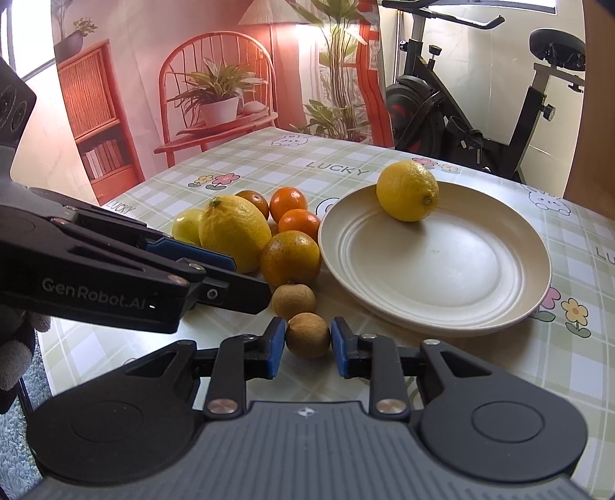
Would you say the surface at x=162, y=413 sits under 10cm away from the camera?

yes

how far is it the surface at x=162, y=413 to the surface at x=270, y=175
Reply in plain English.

Just about 36.6cm.

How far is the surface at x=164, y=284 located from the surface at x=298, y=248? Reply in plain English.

Roughly 11.6cm.

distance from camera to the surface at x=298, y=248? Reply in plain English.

Looks like 19.1cm.

